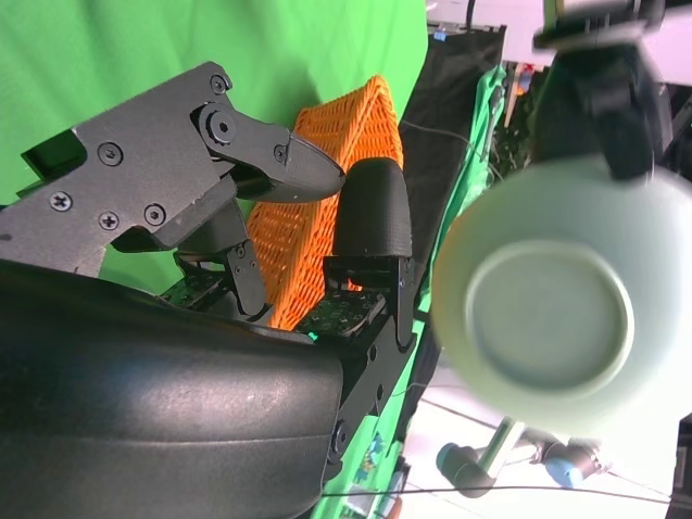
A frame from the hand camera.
In this image, the depth of point (161,204) is roughly 105 mm.
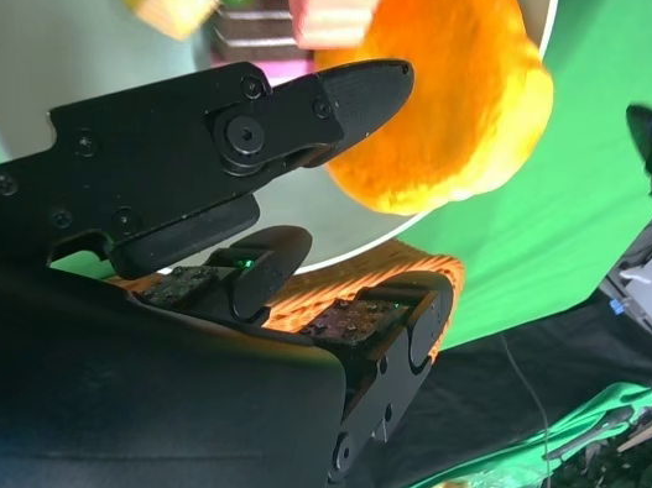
In this image, the depth of point (145,136) is roughly 76 mm.
